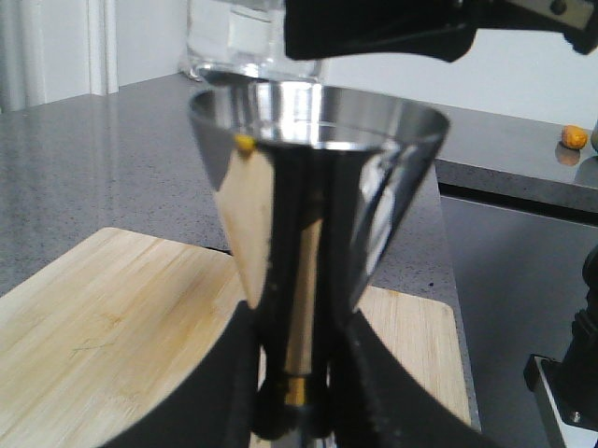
How far away from the viewer does pixel (317, 150) sit? Give it in centimetres.
Approx. 6.6 centimetres.

What is the distance between the camera and pixel (82, 343)? Give it in centimetres.
Approx. 25.4 centimetres.

Depth estimate for pixel (322, 121), please. Give it in centimetres.
Approx. 12.9 centimetres.

By what amount is pixel (375, 108) deeper than pixel (430, 135)? Give it in centimetres.
Approx. 2.6 centimetres.

Pixel (107, 82) — depth? Give it in centimetres.
Approx. 88.3 centimetres.

